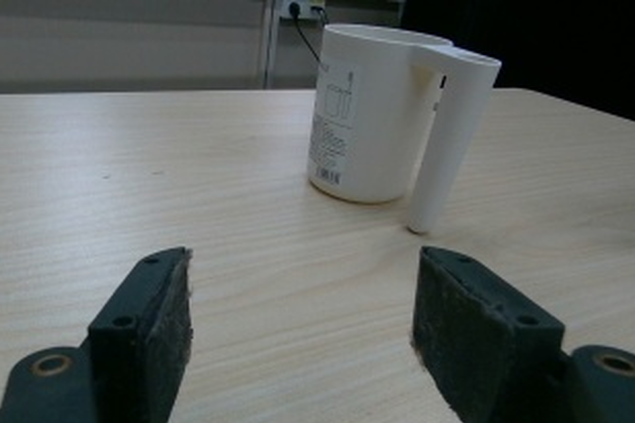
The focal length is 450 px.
<question>How broad is the mug at (403, 87), in centimetres?</question>
<answer>8.7 cm.</answer>
